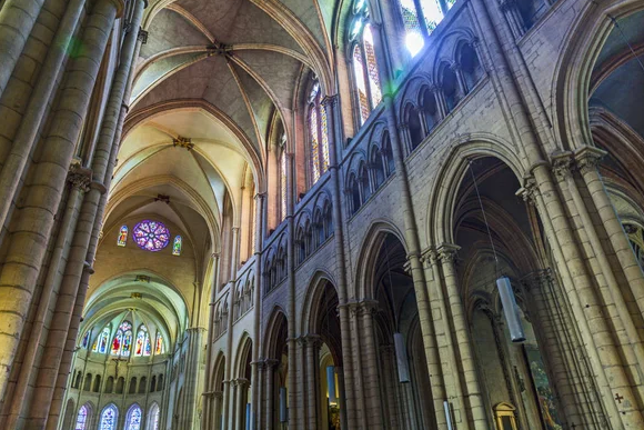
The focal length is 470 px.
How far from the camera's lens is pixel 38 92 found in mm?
4917

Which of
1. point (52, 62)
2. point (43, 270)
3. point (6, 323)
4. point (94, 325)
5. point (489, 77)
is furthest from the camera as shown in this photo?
point (94, 325)

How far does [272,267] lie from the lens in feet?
61.7

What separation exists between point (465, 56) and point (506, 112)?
2.40 m

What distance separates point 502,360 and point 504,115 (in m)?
11.6

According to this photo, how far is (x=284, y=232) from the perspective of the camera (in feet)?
59.9

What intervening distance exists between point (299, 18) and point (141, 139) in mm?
11173

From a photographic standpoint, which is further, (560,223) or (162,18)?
(162,18)

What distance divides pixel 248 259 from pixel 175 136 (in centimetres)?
771

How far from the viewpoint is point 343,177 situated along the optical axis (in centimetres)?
1431

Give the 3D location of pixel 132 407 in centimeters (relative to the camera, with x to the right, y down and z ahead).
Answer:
(-1610, 1634, 3972)

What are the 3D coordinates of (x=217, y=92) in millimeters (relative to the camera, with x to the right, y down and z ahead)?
(-4881, -5682, 21667)

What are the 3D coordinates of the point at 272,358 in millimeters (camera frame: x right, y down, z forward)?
(-1843, 5343, 17410)

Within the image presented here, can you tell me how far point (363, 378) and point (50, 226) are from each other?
8.29m

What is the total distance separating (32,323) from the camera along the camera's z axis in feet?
18.8

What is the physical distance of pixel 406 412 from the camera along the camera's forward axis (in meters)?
17.0

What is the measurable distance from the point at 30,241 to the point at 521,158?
6997mm

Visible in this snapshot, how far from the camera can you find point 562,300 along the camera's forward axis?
41.0ft

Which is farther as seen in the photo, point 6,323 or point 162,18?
point 162,18

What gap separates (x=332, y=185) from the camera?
14.6m

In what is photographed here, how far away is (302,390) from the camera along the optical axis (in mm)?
14215

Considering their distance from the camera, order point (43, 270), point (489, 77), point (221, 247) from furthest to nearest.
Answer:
1. point (221, 247)
2. point (489, 77)
3. point (43, 270)

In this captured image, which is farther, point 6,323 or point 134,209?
point 134,209
